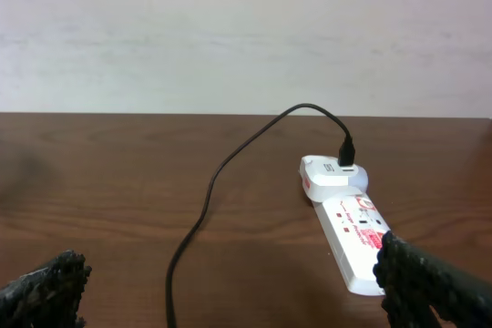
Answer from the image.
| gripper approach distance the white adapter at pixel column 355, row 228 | 0.180 m |
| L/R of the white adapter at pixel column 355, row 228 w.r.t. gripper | right |
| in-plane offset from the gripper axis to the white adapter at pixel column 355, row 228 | right 0.140 m and down 0.118 m |
